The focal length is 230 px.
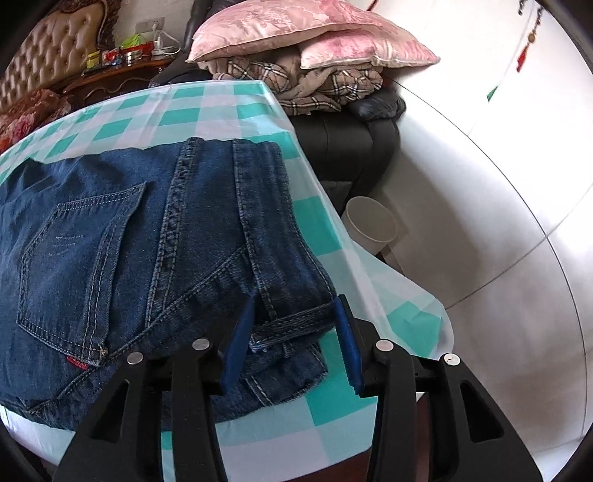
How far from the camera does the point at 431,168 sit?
2.098ft

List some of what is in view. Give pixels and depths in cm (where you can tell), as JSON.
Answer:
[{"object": "dark wooden nightstand", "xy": [118, 77]}, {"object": "dark blue denim pants", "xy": [111, 237]}, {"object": "black leather armchair", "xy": [344, 136], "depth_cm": 63.5}, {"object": "counter", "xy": [237, 111], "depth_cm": 26.5}, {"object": "white round bin", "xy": [370, 222], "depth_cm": 83.1}]

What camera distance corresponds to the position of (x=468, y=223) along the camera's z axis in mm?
553

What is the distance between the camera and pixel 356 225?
32.60 inches

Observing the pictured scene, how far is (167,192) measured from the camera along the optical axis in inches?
5.27

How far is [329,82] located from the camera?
553mm

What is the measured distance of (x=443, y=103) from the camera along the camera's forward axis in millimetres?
518

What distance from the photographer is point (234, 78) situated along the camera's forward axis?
44.3 centimetres

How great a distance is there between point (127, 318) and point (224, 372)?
0.239 ft

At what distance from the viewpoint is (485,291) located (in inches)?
20.19

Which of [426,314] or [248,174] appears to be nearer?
[248,174]

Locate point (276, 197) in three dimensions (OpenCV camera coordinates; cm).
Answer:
(-1.4, -3.2, 14.7)

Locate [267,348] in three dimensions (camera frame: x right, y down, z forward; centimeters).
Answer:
(-1.6, 5.2, 10.7)

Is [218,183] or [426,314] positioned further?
[426,314]

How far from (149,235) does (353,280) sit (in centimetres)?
13.5

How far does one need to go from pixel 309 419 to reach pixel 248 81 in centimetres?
48.4

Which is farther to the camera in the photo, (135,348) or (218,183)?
(218,183)

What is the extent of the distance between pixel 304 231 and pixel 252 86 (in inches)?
13.16
